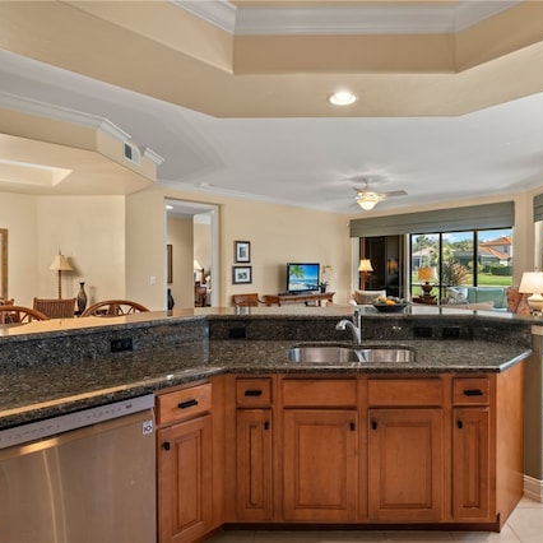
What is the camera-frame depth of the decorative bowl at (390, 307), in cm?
285.2
